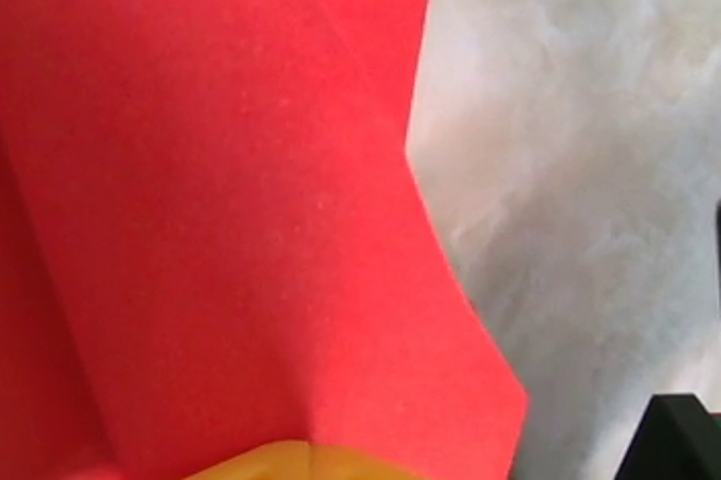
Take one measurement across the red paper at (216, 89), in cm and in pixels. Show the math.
Real span ≈ 3.5 cm
Endpoints: (19, 181), (338, 34)
Span in the image = √((338 - 19)² + (181 - 34)²) = 351 px
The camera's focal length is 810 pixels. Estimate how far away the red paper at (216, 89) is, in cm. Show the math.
Depth = focal length · real span / span in the image = 810 · 3.5 / 351 = 8.1 cm
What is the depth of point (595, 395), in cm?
18.9
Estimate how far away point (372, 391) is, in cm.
9.5
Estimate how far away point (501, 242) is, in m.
0.145
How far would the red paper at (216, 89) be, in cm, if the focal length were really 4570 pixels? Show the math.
Depth = focal length · real span / span in the image = 4570 · 3.5 / 351 = 45.6 cm
